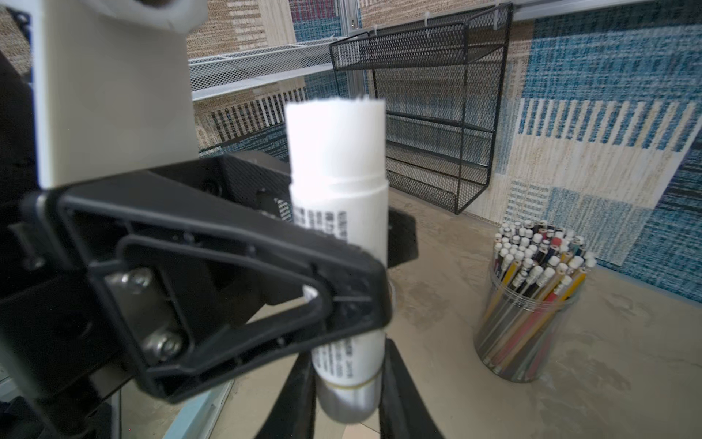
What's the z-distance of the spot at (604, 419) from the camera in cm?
27.7 cm
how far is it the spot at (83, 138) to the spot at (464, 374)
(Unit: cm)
41.7 cm
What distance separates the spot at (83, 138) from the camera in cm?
7.6 cm
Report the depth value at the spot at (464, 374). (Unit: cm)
33.4 cm
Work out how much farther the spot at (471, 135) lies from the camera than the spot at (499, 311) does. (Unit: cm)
24.0 cm
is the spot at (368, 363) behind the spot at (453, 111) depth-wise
No
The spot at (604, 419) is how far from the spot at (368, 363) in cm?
39.1 cm
